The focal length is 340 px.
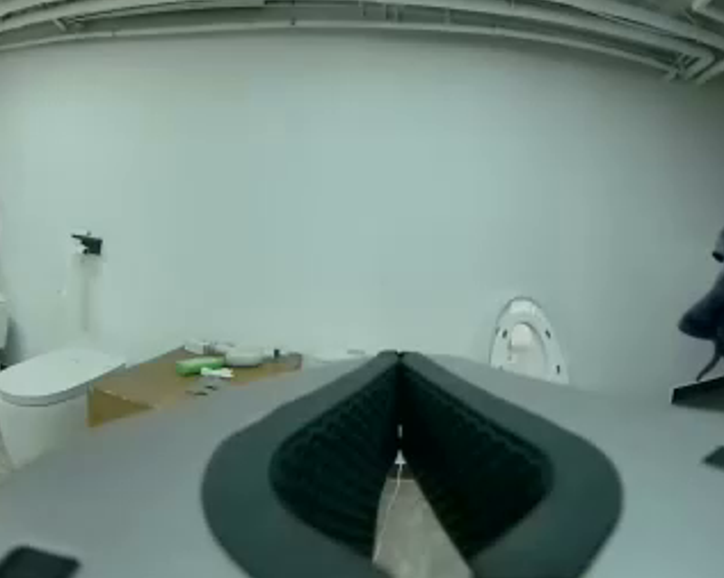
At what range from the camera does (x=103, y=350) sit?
74.43 inches

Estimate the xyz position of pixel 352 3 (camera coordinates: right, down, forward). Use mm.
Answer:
(-92, -1675, 1588)

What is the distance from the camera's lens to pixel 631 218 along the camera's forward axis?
1673mm

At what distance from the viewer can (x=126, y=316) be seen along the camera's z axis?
1863mm

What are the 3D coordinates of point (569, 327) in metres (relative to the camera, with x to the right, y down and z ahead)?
(1.116, 0.264, 1.746)

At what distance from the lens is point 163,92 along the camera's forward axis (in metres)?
1.75

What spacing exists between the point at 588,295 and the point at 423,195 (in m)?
1.08

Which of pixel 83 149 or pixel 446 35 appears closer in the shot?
pixel 446 35

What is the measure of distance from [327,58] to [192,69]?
862 millimetres

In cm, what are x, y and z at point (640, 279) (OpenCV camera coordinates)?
(162.3, 4.4, 170.5)

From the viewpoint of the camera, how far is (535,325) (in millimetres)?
1651

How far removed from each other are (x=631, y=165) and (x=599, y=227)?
48.2cm

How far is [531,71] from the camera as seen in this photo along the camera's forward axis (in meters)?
1.62

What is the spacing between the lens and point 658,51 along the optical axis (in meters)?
1.44

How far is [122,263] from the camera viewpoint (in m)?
1.84

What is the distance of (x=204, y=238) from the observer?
1.80 meters

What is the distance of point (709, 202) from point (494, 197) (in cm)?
162.8

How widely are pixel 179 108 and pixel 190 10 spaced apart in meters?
0.69

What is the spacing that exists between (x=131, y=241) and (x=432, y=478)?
220.4 centimetres
